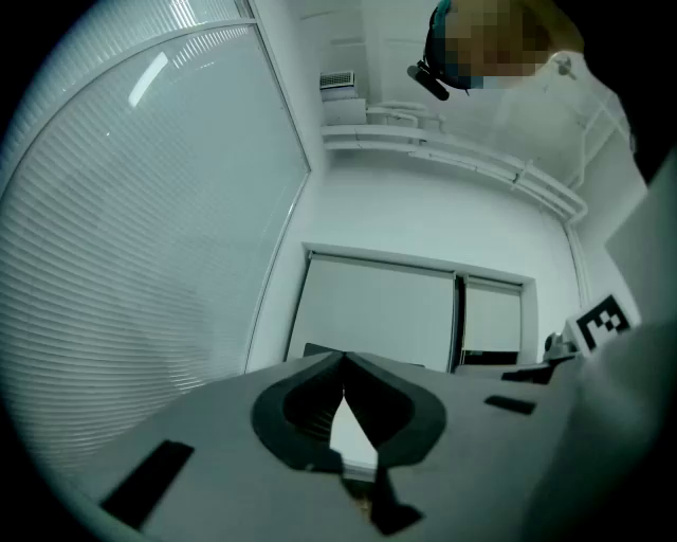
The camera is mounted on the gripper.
Operator: What's the depth to pixel x=487, y=284 in millimeters? Digits only.
Robot: 1145
Operator: What's the depth to pixel x=232, y=372 in millimeters? Digits only.
Robot: 707
Operator: What's the depth to pixel x=370, y=320 in millimeters? Digits only.
Robot: 1181
Operator: What's the depth to pixel x=467, y=231 in millimeters? Digits only.
Robot: 1150
Operator: What's the depth to pixel x=415, y=277 in millimeters? Digits only.
Robot: 1246
